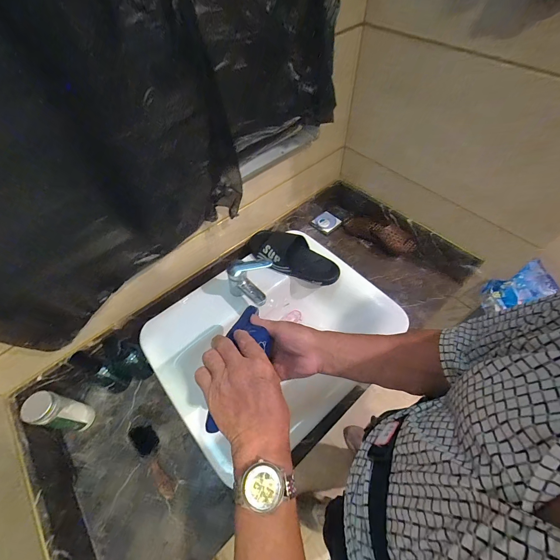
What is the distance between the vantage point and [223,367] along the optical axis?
0.340 metres

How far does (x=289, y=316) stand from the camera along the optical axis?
2.771 feet

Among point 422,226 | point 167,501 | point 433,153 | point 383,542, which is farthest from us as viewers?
point 422,226

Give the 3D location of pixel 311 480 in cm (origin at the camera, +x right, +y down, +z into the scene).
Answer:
(13.0, 82.6, 117.1)

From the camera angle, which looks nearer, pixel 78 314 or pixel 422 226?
pixel 78 314

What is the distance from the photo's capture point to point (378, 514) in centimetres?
29.8

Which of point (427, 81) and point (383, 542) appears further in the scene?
point (427, 81)

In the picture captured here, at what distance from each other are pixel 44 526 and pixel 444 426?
26.46 inches

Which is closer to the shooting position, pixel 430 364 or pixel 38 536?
pixel 430 364

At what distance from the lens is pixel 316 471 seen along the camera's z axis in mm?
1195

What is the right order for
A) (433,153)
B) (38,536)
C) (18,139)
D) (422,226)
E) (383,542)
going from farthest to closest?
(422,226) → (433,153) → (38,536) → (18,139) → (383,542)

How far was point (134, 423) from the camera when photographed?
66.8 centimetres

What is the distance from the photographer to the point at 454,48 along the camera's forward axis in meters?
0.545

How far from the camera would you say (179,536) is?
21.44 inches

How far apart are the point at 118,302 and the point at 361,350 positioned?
609 mm

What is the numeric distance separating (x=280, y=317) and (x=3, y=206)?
0.639 m

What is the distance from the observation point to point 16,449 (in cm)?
55.6

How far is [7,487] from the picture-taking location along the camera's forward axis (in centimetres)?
49.2

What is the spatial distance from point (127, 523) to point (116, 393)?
272mm

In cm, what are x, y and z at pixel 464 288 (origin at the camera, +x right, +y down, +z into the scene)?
(55.7, 2.6, 85.7)

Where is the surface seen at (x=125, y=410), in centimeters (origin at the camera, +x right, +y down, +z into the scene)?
(-38.2, 32.3, 70.4)

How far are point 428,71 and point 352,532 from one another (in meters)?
0.845

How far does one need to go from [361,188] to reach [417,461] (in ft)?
2.817
